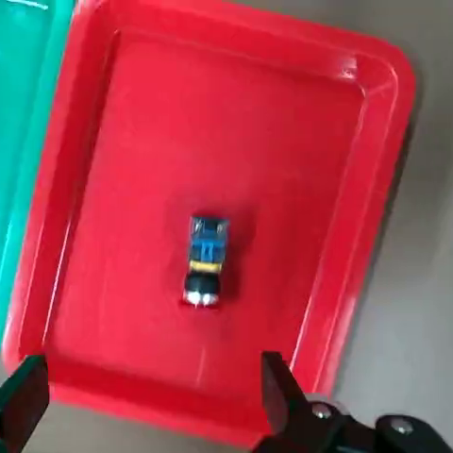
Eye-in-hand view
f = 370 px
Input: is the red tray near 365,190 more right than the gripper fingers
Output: yes
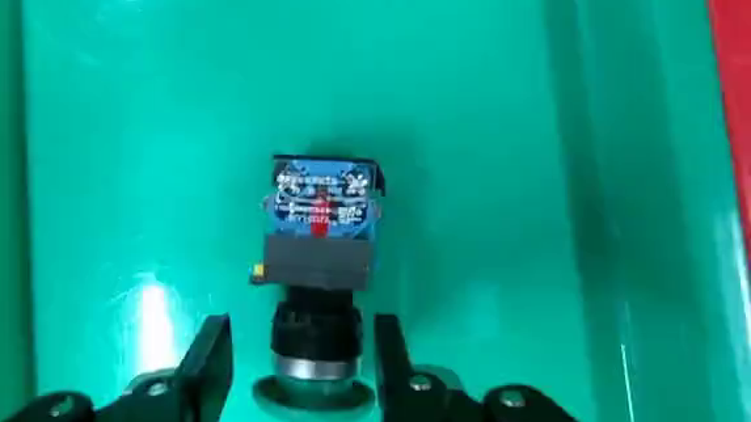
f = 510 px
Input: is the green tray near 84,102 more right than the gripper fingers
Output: no
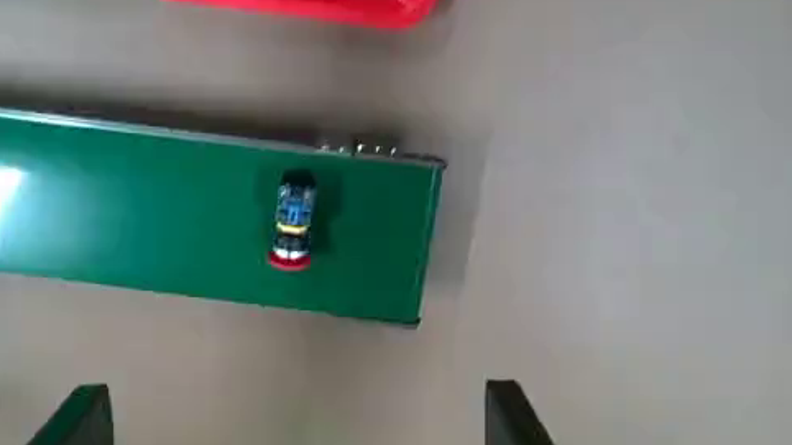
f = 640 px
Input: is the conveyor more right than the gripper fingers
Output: no
